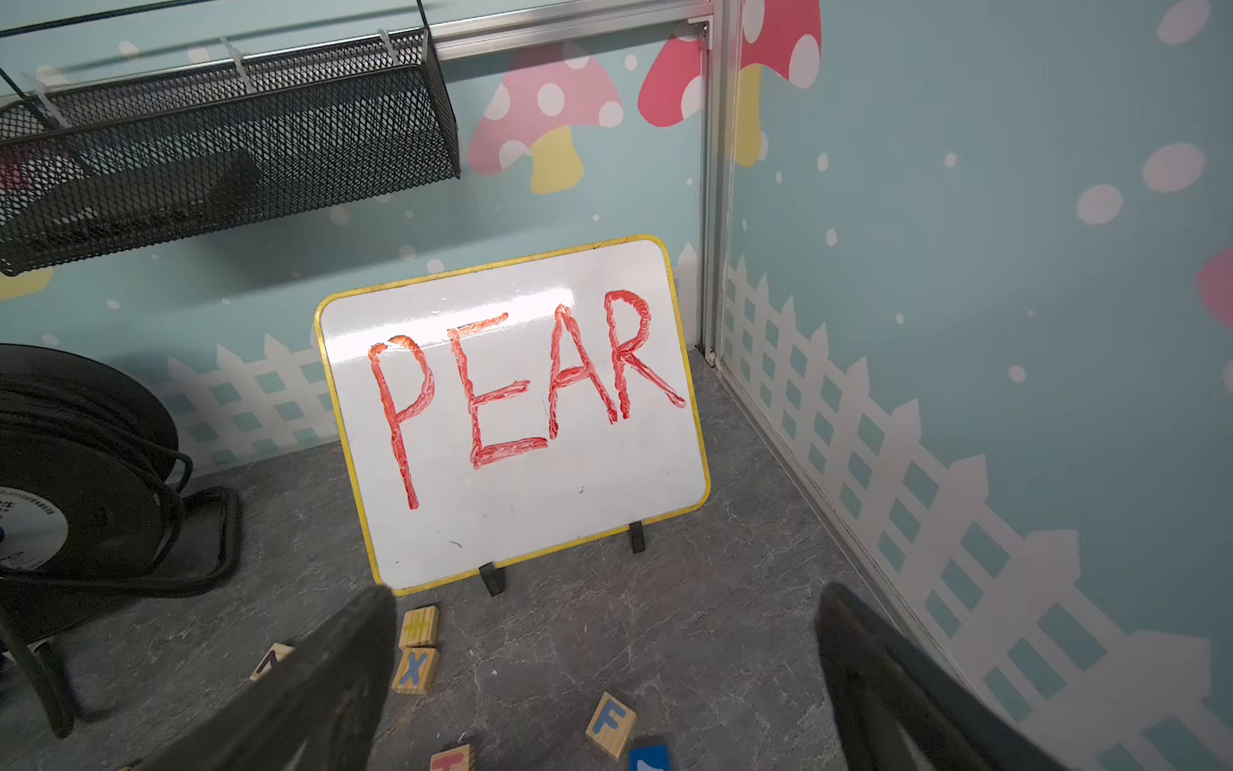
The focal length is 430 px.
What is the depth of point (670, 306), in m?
0.461
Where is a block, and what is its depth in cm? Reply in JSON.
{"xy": [413, 678], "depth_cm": 38.2}
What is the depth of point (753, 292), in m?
0.602
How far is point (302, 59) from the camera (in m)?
0.420
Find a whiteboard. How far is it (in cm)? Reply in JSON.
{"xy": [503, 491], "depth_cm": 44.0}
